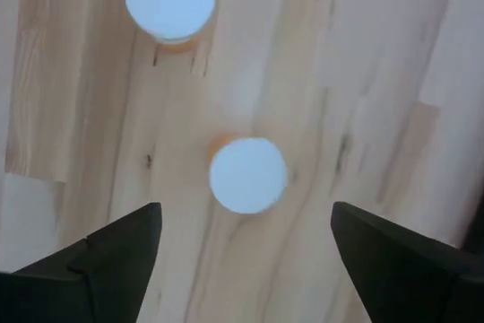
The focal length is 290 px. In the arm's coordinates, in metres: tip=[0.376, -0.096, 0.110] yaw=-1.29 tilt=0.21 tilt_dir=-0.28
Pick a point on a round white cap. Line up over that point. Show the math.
Round white cap: at (246, 175)
Where the gripper would land: (226, 178)
Offset right in the image ≈ 0.012 m
Offset up in the image ≈ 0.002 m
Image right, in the arm's axes = (cos(yaw), sin(yaw)) = (cos(-1.29), sin(-1.29)) = (0.277, -0.961)
Image up, in the arm's axes = (-sin(yaw), cos(yaw)) = (0.961, 0.277)
Move = offset right · image right + offset up · image up = 0.012 · (0.277, -0.961) + 0.002 · (0.961, 0.277) = (0.005, -0.011) m
Target = tip + move = (0.376, -0.096) + (0.005, -0.011) = (0.381, -0.107) m
Length of the move = √(0.005² + (-0.011)²) = 0.012 m
Lined up already (within 0.02 m)? 0.012 < 0.02, so yes
